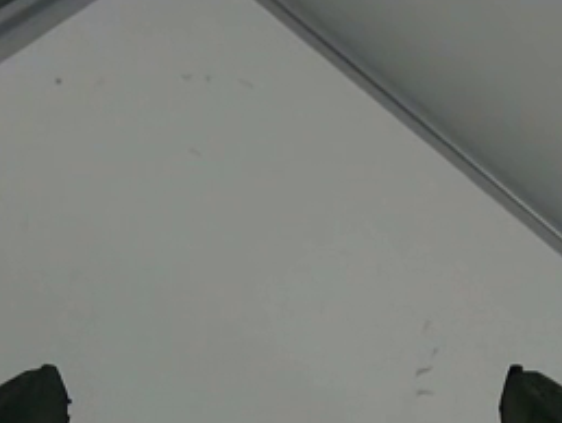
The camera is separated from the spot at pixel (x=83, y=27) by 63.6 centimetres.
From the camera, the spot at pixel (x=521, y=129) is more distant than the spot at pixel (x=133, y=397) by 31.0 centimetres.
distance from the spot at pixel (x=521, y=129) to the spot at pixel (x=471, y=254) is roughly 16.2 centimetres
The spot at pixel (x=471, y=254) lies at roughly 68.5 centimetres from the camera.
The range from the camera to the spot at pixel (x=231, y=238) is 58.0 centimetres.
The estimated depth of the spot at pixel (x=77, y=393) from the camera is 46.2 centimetres.
The spot at pixel (x=212, y=345) lies at roughly 52.0 centimetres from the camera.
The vector from the spot at pixel (x=212, y=345) to the spot at pixel (x=133, y=397) has a length of 6.5 centimetres.
